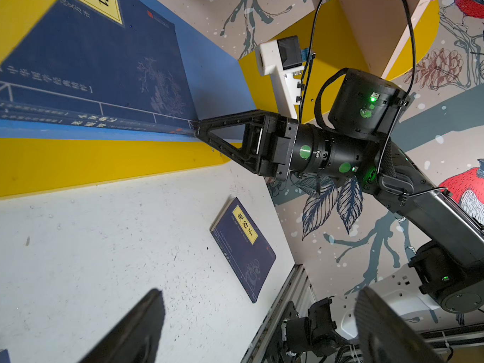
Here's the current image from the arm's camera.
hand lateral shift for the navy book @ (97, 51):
left by 4.7 inches
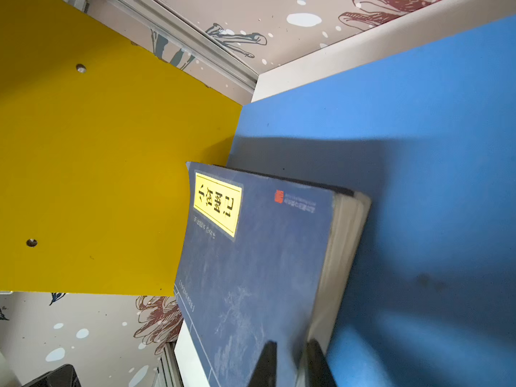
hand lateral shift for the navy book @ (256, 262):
left by 0.6 inches
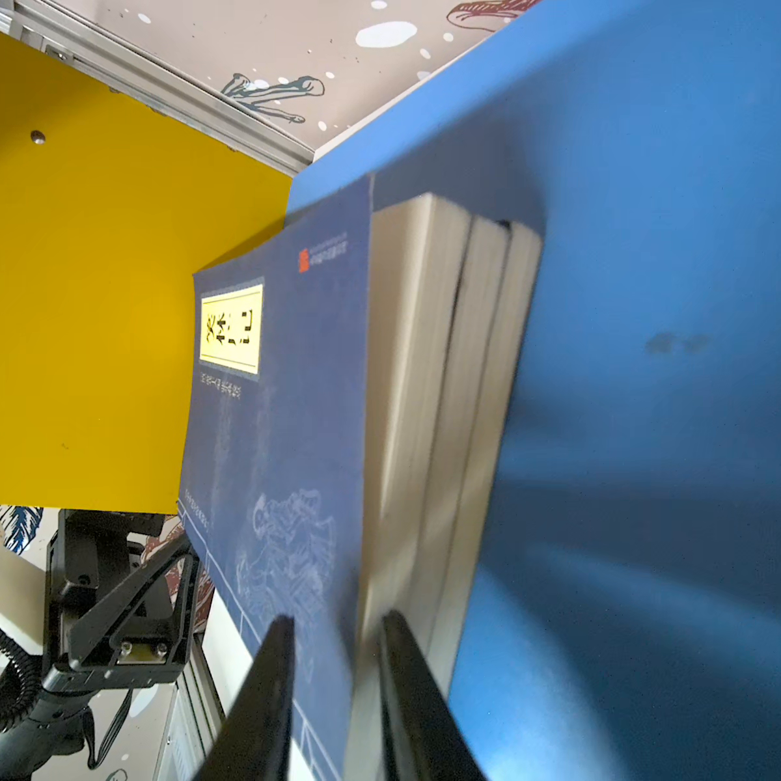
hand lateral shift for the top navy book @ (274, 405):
left by 0.7 inches
